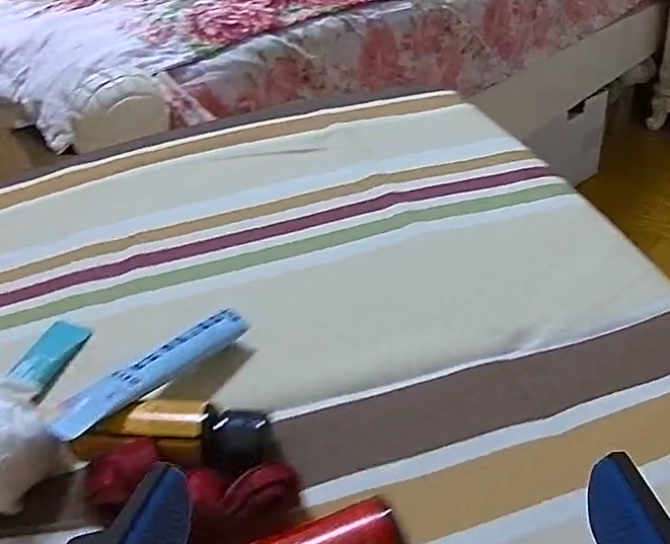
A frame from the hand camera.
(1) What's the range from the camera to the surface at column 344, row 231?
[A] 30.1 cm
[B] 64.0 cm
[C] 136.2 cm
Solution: [A]
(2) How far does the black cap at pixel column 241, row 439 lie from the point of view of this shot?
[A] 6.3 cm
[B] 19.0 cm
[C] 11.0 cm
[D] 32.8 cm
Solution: [B]
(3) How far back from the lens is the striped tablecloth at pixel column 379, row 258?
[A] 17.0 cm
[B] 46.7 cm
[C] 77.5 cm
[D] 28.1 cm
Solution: [D]
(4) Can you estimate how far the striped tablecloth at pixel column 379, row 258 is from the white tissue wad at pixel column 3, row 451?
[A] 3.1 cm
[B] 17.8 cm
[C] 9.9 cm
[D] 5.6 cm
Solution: [B]
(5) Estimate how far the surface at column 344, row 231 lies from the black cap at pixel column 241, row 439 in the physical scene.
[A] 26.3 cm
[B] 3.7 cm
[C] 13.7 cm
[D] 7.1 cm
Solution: [C]
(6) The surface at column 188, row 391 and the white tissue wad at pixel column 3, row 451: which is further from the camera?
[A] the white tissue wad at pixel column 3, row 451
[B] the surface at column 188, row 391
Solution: [B]
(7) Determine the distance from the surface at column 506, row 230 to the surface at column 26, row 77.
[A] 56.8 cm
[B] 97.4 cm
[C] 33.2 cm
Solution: [A]
